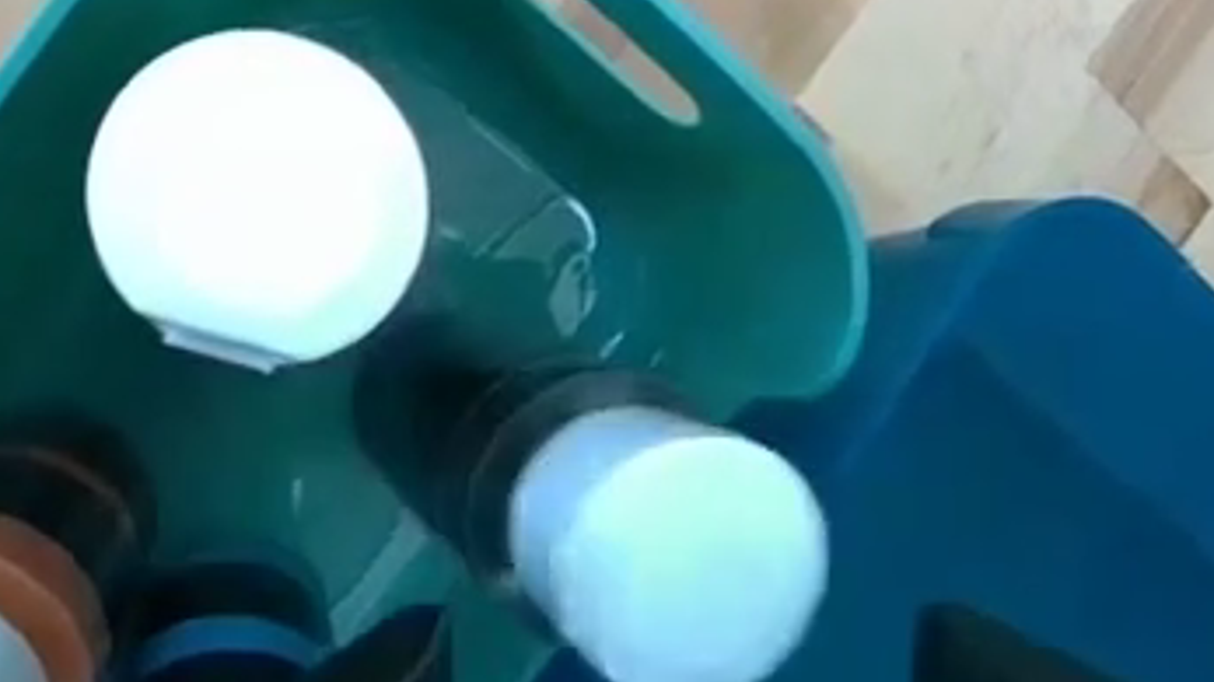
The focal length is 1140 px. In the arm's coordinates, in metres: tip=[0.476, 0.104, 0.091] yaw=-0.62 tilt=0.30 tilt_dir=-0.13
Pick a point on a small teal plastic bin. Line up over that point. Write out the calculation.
Small teal plastic bin: at (704, 225)
Spot straight below the gripper: (497, 441)
Offset right in the picture: about 0.029 m
Offset up in the picture: about 0.039 m
Picture right, in the arm's axes = (cos(yaw), sin(yaw)) = (cos(-0.62), sin(-0.62)) = (0.814, -0.581)
Picture up, in the arm's axes = (-sin(yaw), cos(yaw)) = (0.581, 0.814)
Move = offset right * picture right + offset up * picture up = 0.029 * (0.814, -0.581) + 0.039 * (0.581, 0.814) = (0.046, 0.015) m
New position = tip + move = (0.476, 0.104) + (0.046, 0.015) = (0.522, 0.119) m
Length of the move = sqrt(0.046^2 + 0.015^2) = 0.048 m
Lined up to begin with (within 0.02 m)? 0.048 >= 0.02, so no
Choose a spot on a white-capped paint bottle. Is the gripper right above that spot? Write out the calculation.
White-capped paint bottle: at (659, 550)
Spot straight below the gripper: (497, 441)
Offset right in the picture: about -0.004 m
Offset up in the picture: about 0.011 m (as if seen from straight overhead; perspective puts the point's pixel below the landing spot)
Picture right, in the arm's axes = (cos(yaw), sin(yaw)) = (cos(-0.62), sin(-0.62)) = (0.814, -0.581)
Picture up, in the arm's axes = (-sin(yaw), cos(yaw)) = (0.581, 0.814)
Move = offset right * picture right + offset up * picture up = -0.004 * (0.814, -0.581) + 0.011 * (0.581, 0.814) = (0.003, 0.011) m
New position = tip + move = (0.476, 0.104) + (0.003, 0.011) = (0.479, 0.115) m
Length of the move = sqrt(0.003^2 + 0.011^2) = 0.011 m
Lined up (within 0.02 m)? 0.011 < 0.02, so yes
